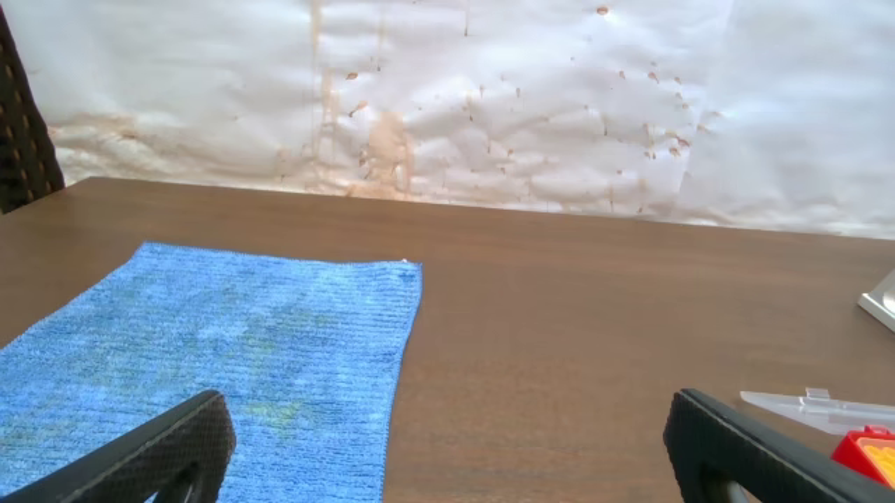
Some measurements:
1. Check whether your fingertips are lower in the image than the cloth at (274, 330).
Yes
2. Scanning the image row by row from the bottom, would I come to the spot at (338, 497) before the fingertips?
Yes
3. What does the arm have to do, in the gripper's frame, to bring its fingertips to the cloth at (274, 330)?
15.0 cm left, then 15.0 cm down, then 22.6 cm forward
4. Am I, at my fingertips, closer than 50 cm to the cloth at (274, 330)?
Yes
